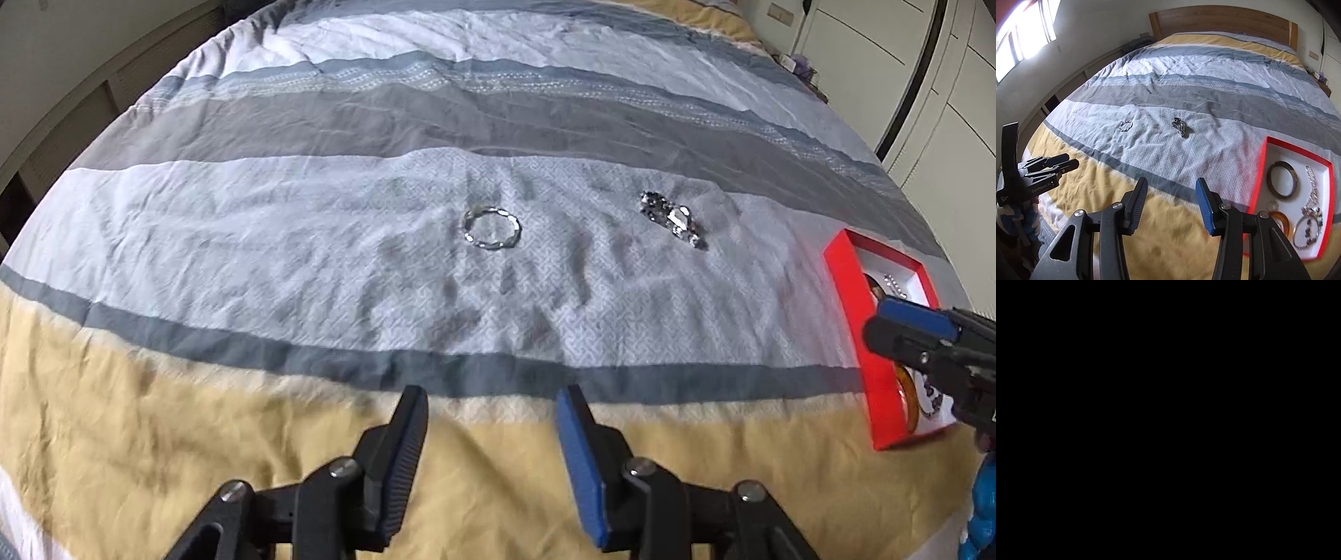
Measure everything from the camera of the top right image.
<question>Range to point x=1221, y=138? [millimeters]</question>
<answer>269 millimeters</answer>
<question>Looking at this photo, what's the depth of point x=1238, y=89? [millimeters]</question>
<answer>376 millimeters</answer>
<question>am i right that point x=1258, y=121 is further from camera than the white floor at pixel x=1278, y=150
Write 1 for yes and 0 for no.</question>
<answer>1</answer>
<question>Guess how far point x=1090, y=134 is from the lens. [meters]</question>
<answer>0.351 meters</answer>
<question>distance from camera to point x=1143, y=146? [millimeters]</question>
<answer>283 millimeters</answer>
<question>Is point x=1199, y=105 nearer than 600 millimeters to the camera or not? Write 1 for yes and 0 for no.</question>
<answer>1</answer>
